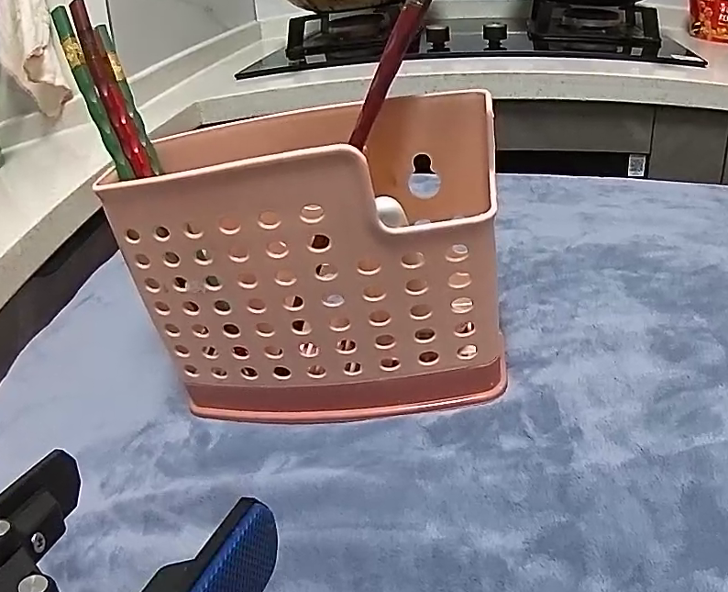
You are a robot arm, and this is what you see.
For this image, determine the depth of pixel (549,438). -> 250 mm
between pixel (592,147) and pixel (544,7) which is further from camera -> pixel (544,7)
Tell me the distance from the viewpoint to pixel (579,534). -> 204 mm
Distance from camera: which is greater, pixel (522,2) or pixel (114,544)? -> pixel (522,2)
